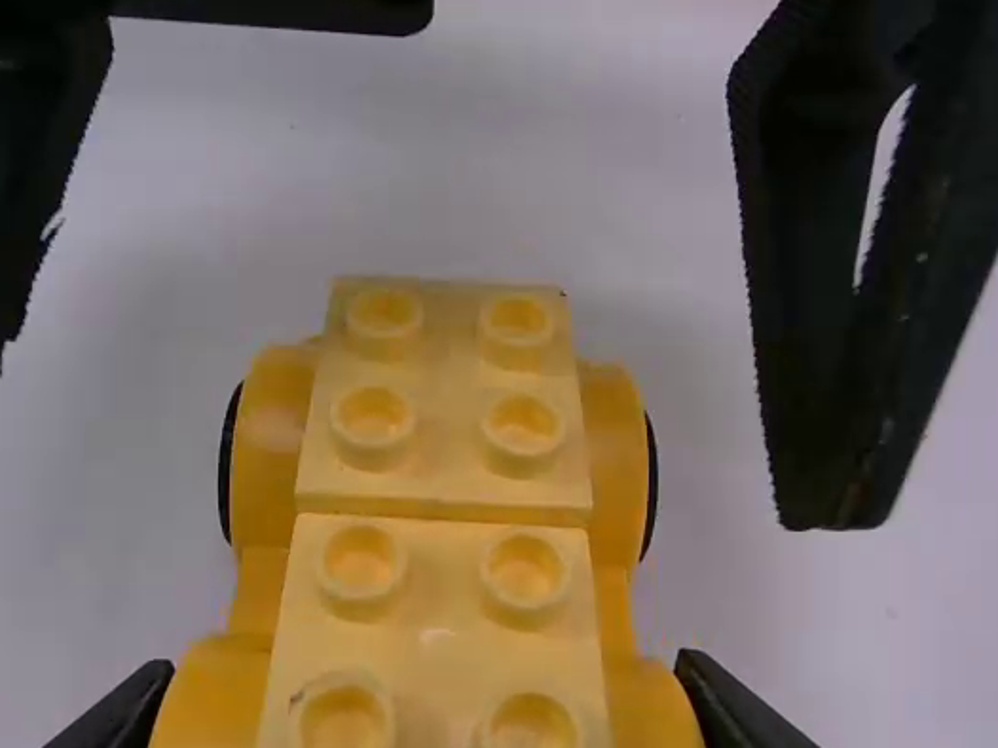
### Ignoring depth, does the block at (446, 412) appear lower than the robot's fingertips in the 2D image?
no

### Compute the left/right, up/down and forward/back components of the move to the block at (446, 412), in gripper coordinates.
right by 0.2 centimetres, up by 3.6 centimetres, forward by 0.8 centimetres

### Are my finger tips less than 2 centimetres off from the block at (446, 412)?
no

